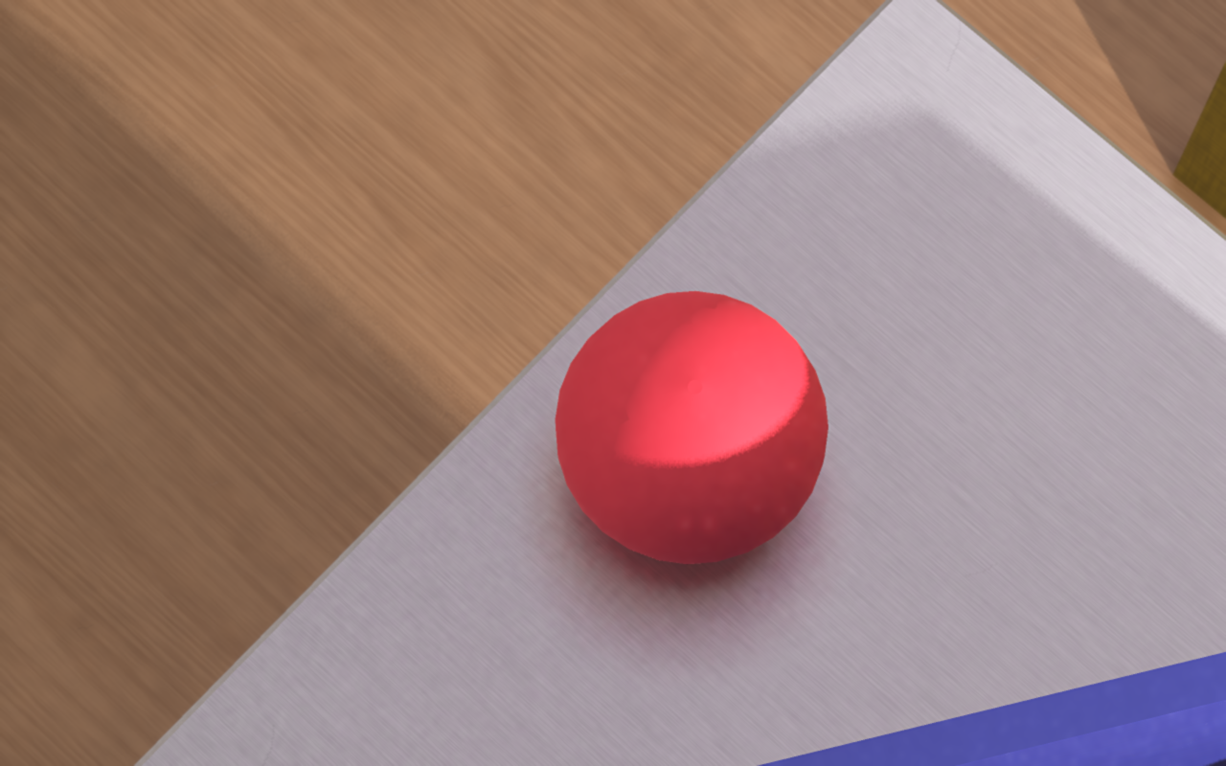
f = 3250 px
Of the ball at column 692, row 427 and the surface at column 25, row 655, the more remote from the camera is the surface at column 25, row 655.
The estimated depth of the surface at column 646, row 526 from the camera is 31.7 in.
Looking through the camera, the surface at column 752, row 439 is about 31.4 in away.
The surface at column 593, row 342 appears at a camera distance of 32.2 in.
